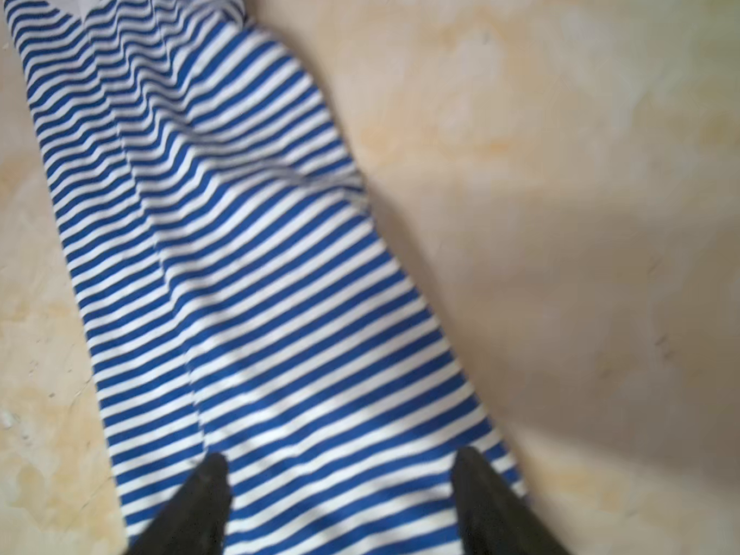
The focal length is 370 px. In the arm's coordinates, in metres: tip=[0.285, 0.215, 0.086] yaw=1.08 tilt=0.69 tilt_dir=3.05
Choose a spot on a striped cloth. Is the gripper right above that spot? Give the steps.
Striped cloth: pixel (270, 352)
Spot straight below the gripper: (383, 420)
Error right in the picture ≈ -0.053 m
Error up in the picture ≈ 0.027 m
Picture right, in the arm's axes = (cos(yaw), sin(yaw)) = (cos(1.08), sin(1.08)) = (0.471, 0.882)
Picture up, in the arm's axes = (-sin(yaw), cos(yaw)) = (-0.882, 0.471)
Move = error right × picture right + error up × picture up = -0.053 × (0.471, 0.882) + 0.027 × (-0.882, 0.471) = (-0.049, -0.034) m
Goal = tip + move = (0.285, 0.215) + (-0.049, -0.034) = (0.236, 0.181) m
Distance to move = √((-0.049)² + (-0.034)²) = 0.060 m
Lined up (within 0.02 m)? 0.060 ≥ 0.02, so no
